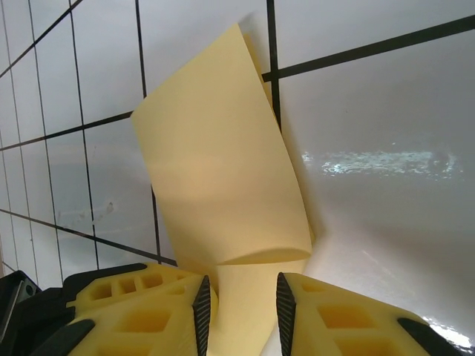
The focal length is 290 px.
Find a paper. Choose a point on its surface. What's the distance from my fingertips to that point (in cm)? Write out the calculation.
Where the fingertips would meet: at (243, 289), depth ≈ 9.3 cm
Paper: at (225, 183), depth ≈ 14.9 cm
Ahead = object depth − fingertip depth = 14.9 − 9.3 = 5.6 cm
Right of the fingertips ≈ -0.8 cm
Down from the fingertips ≈ -3.3 cm
Straight-line distance = √(ahead² + right² + down²) = √(5.6² + (-0.8)² + (-3.3)²) = 6.5 cm
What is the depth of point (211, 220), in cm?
15.9
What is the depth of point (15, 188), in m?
0.426
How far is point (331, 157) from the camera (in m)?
0.115
